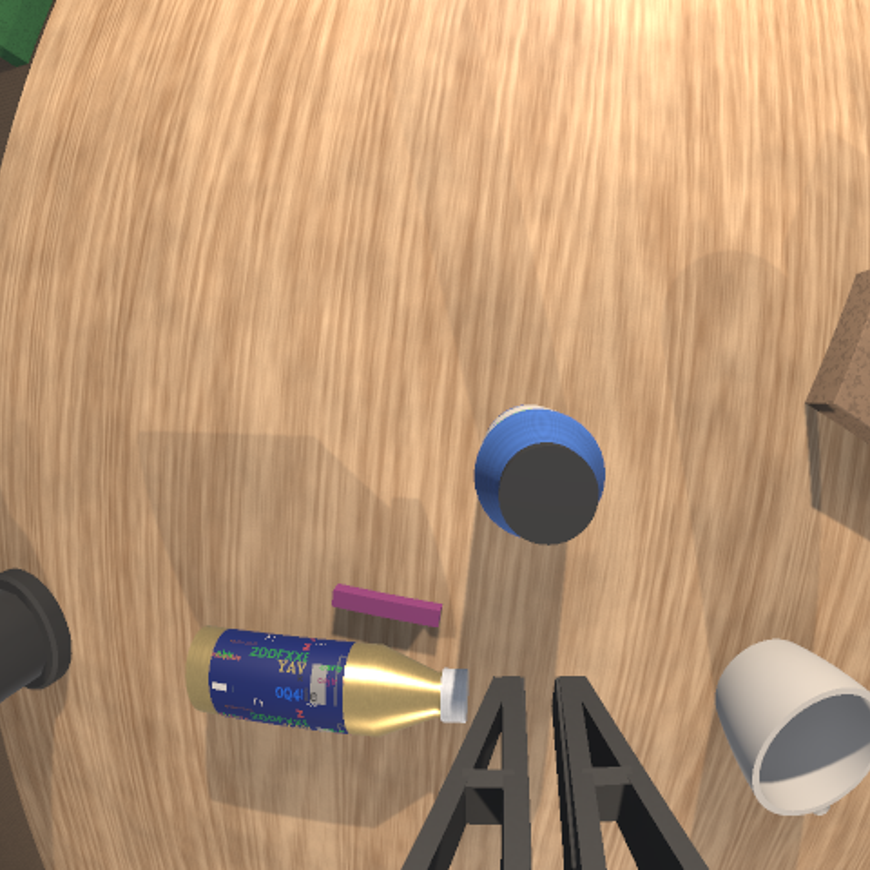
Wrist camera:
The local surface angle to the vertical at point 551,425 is 22°.
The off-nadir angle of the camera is 8°.
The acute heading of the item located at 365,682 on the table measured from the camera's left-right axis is 1°.
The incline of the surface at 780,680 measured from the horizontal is 87°.
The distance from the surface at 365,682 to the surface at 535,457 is 6.9in.
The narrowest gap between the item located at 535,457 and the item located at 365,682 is 3.8in.
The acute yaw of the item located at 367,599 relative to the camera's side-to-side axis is 9°.
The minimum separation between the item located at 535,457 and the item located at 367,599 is 2.9in.
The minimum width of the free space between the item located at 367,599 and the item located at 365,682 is 0.6in.
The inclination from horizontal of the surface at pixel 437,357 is 0°.
